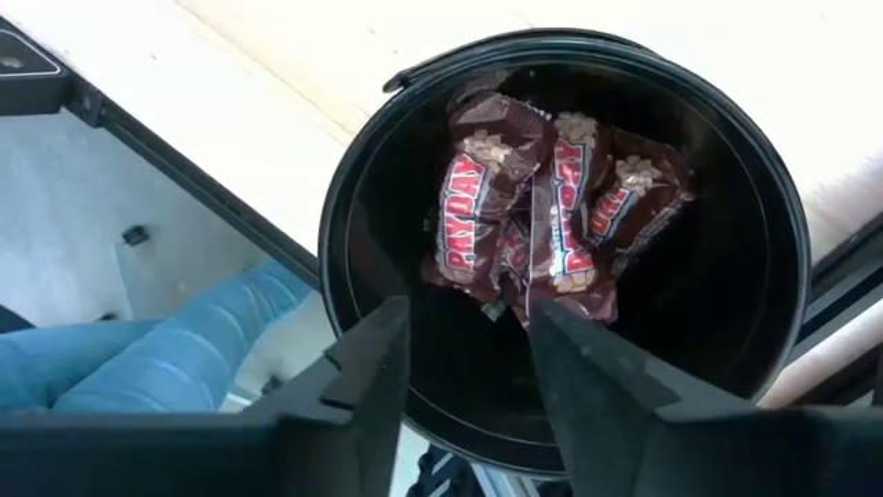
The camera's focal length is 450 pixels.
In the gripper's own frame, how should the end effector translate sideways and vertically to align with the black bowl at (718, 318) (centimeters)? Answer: 8.6 cm right and 2.2 cm down
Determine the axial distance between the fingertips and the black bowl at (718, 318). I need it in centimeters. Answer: around 4.0 cm
